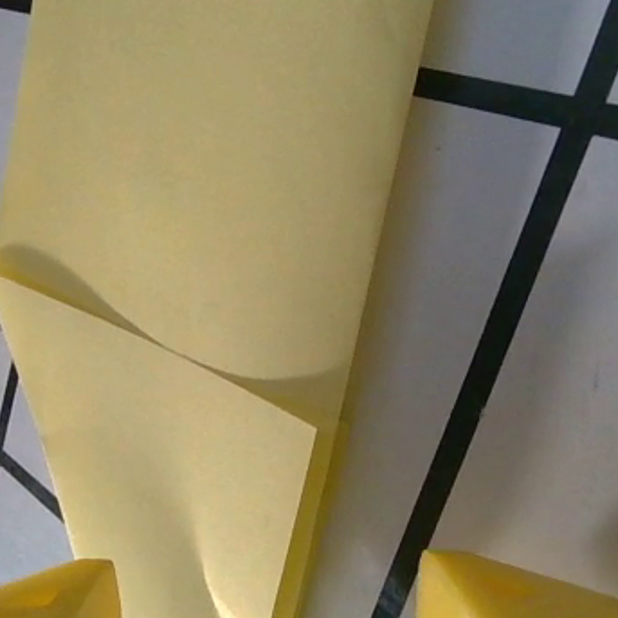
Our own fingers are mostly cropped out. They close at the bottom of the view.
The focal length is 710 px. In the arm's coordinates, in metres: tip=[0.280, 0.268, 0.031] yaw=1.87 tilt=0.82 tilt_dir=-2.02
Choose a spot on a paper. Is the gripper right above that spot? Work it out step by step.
Paper: pixel (213, 125)
Going straight down, the gripper lands at: (346, 559)
Offset right in the picture: about -0.023 m
Offset up in the picture: about 0.073 m
Picture right, in the arm's axes = (cos(yaw), sin(yaw)) = (cos(1.87), sin(1.87)) = (-0.295, 0.956)
Picture up, in the arm's axes = (-sin(yaw), cos(yaw)) = (-0.956, -0.295)
Move = offset right * picture right + offset up * picture up = -0.023 * (-0.295, 0.956) + 0.073 * (-0.956, -0.295) = (-0.063, -0.044) m
Target = tip + move = (0.280, 0.268) + (-0.063, -0.044) = (0.217, 0.224) m
Length of the move = sqrt((-0.063)^2 + (-0.044)^2) = 0.077 m
Lined up (within 0.02 m)? 0.077 >= 0.02, so no
